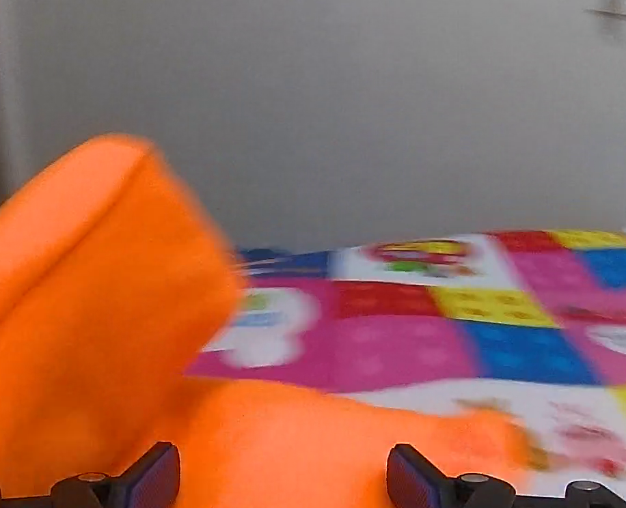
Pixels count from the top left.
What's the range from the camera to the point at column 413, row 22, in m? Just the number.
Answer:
0.846
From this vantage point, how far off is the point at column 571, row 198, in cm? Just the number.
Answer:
82.8
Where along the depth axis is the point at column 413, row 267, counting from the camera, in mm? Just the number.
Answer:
514
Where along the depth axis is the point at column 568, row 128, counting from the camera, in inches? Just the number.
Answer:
31.4
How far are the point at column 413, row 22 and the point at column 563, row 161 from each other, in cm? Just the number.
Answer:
35.4
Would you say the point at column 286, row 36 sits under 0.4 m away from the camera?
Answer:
Nope.
